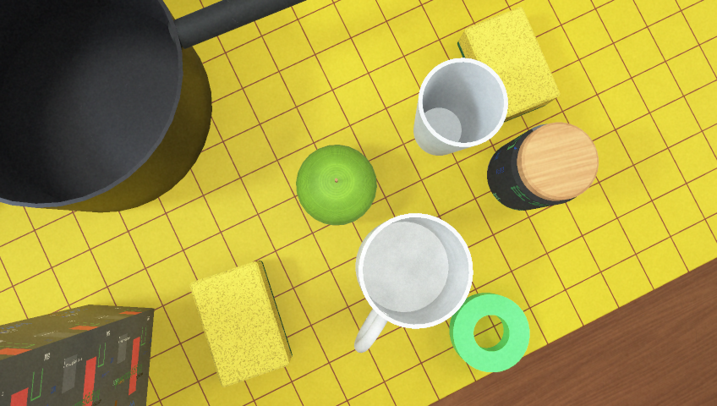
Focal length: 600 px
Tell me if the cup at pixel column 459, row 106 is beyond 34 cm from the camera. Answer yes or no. yes
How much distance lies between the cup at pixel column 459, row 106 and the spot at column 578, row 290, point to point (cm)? roughly 20.2 cm
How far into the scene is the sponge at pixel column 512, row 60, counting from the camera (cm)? roughly 52.4 cm
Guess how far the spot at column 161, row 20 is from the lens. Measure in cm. roughly 54.7 cm
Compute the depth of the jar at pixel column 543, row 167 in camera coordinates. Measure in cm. roughly 45.1 cm
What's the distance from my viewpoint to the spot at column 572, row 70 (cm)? roughly 56.4 cm
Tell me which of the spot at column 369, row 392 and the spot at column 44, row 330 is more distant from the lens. the spot at column 369, row 392
